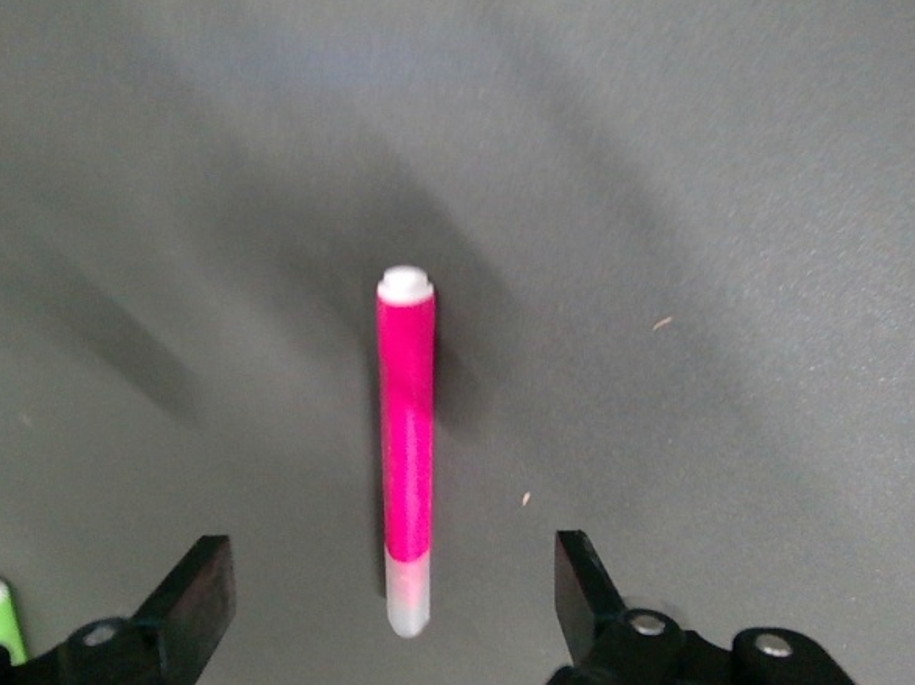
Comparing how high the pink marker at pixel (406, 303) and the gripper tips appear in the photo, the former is higher.
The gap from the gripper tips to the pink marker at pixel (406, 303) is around 2.9 in.
